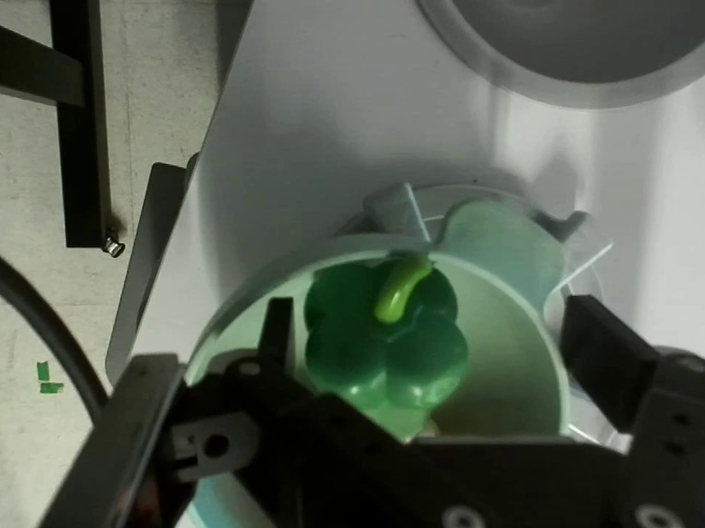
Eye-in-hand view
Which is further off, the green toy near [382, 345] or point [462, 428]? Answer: Point [462, 428] is further away.
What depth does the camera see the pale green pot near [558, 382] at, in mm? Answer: Looks like 153 millimeters.
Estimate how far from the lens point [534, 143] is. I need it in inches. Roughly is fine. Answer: Looks like 9 inches.
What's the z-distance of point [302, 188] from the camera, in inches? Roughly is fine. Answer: About 9 inches.
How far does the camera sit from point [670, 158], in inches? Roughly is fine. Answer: The depth is 9 inches.
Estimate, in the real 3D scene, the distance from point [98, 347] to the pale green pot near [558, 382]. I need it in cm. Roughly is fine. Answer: Just about 113 centimeters.
